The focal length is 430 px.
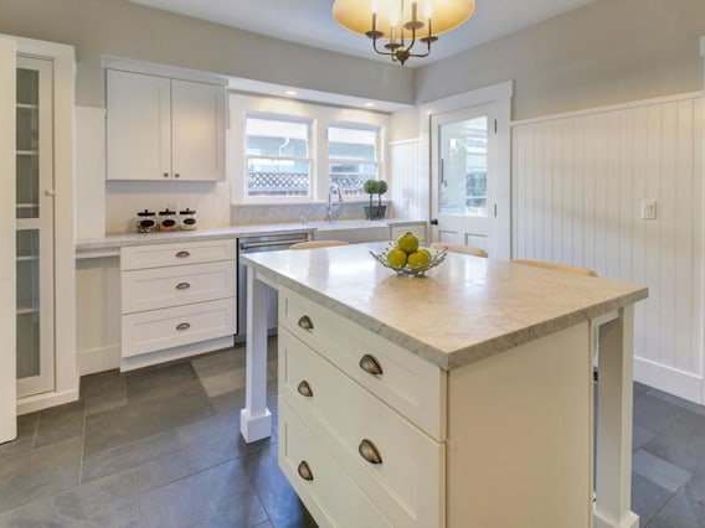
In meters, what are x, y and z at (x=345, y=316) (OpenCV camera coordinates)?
(-0.02, 0.15, 1.25)

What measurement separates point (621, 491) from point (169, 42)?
383 centimetres

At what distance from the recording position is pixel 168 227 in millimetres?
3641

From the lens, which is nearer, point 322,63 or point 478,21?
point 478,21

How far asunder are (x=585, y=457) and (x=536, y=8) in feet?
10.2

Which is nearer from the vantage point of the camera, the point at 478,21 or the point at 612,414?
the point at 612,414

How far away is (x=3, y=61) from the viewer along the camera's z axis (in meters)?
2.21

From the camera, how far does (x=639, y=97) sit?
2734 mm

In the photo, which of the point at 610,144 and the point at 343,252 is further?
the point at 610,144

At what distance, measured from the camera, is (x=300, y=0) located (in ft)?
9.91

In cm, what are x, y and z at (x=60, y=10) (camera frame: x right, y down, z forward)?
(-192, -167, 293)

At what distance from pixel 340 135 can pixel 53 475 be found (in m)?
3.89

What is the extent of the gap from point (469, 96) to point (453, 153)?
22.3 inches

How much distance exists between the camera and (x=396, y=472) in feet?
3.62

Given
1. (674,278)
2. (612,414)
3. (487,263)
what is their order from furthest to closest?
1. (674,278)
2. (487,263)
3. (612,414)

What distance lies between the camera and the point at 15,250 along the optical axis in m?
2.33

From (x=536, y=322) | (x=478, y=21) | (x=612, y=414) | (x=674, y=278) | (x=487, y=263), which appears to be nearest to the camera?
(x=536, y=322)

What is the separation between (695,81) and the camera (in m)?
2.47

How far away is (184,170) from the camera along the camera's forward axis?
3574 mm

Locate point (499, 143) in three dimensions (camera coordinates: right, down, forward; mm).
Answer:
(1275, -1046, 3710)

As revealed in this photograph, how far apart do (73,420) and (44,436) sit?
178 mm

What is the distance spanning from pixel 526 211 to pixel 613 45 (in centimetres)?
128

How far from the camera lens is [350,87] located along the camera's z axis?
4215 millimetres
